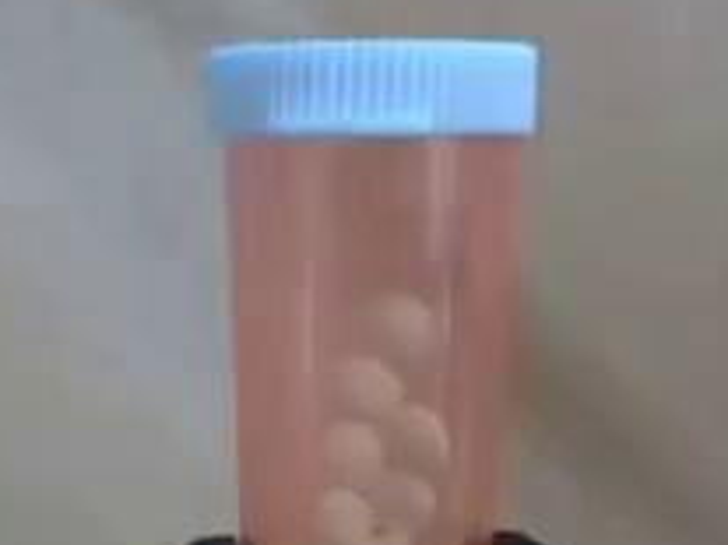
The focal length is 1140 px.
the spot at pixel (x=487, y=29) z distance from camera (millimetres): 151
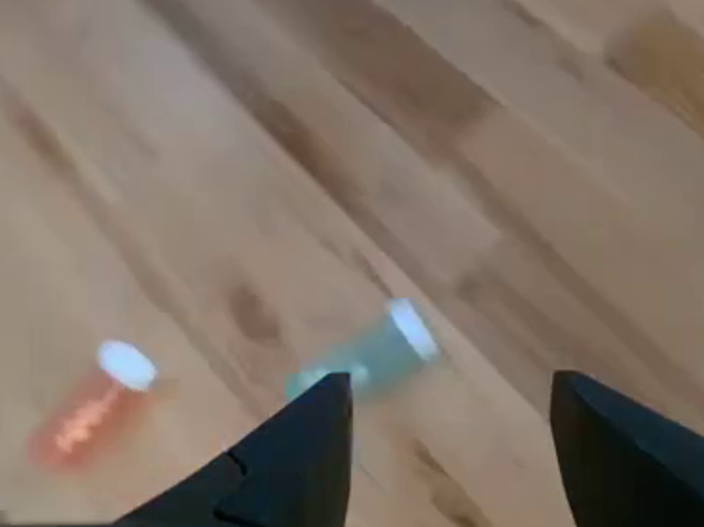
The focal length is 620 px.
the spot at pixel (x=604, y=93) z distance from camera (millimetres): 273
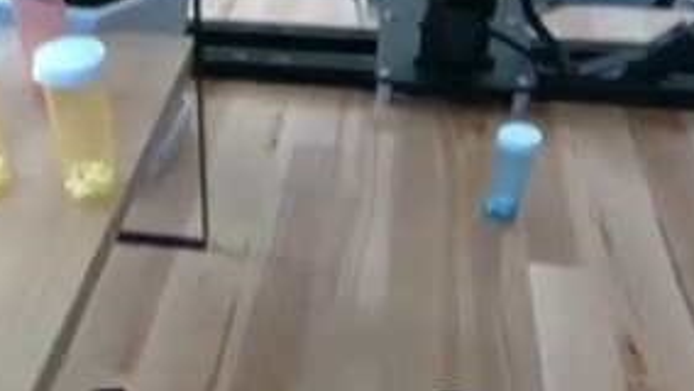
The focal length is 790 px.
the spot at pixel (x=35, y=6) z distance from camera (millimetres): 350
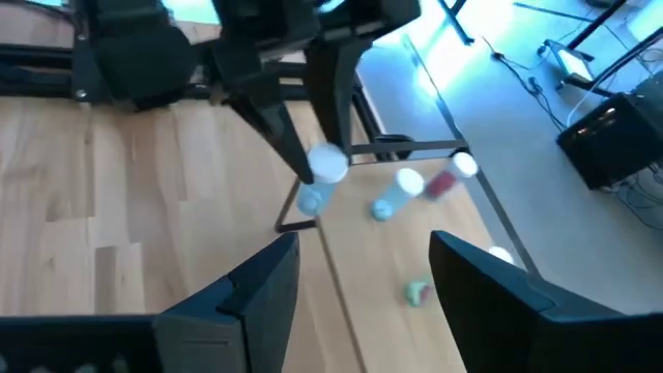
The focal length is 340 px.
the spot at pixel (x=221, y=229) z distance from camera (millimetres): 427
